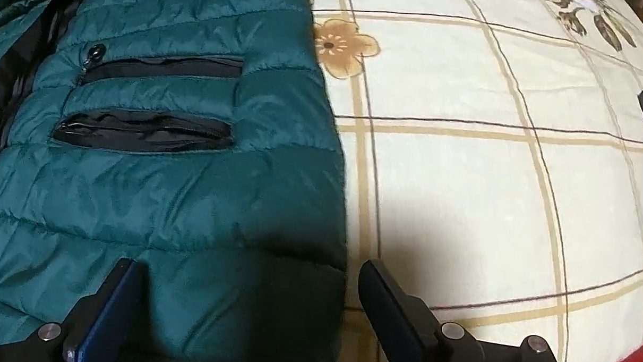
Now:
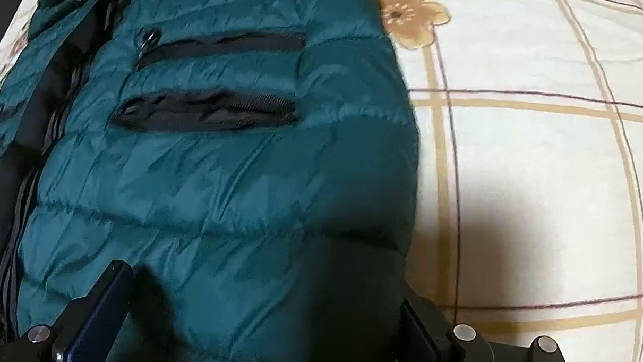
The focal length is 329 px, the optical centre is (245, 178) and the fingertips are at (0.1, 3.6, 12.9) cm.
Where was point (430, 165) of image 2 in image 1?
[353, 184]
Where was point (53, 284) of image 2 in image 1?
out of view
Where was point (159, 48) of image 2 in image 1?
[103, 65]
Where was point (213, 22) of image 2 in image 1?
[157, 43]
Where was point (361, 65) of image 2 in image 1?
[294, 95]
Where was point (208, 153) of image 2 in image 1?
[152, 172]
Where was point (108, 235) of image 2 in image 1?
[56, 247]
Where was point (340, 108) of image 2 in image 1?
[274, 134]
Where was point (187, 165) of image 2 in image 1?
[132, 182]
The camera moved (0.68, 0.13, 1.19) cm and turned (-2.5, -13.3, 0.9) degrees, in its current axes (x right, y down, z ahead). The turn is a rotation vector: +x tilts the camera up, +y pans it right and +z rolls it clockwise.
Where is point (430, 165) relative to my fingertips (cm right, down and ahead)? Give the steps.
Same point in image 1: (353, 184)
Lens distortion: too large to triangulate
Estimated depth ≈ 12.3 cm
Right of the camera ≈ 7.9 cm
Down from the camera ≈ -0.6 cm
Offset = (right, down, depth) - fingertips = (7.9, -0.6, 12.3) - (0.1, 3.6, 12.9) = (7.8, -4.2, -0.6) cm
If I closed now, would that point be between the fingertips? no
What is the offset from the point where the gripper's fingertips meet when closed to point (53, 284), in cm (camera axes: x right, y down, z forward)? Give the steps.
Same point in image 1: out of view, so can't triangulate
Estimated depth ≈ 14.5 cm
Right of the camera ≈ -10.1 cm
Down from the camera ≈ 5.6 cm
Offset = (right, down, depth) - fingertips = (-10.1, 5.6, 14.5) - (0.1, 3.6, 12.9) = (-10.2, 2.0, 1.6) cm
If I closed now, would that point be between the fingertips? no
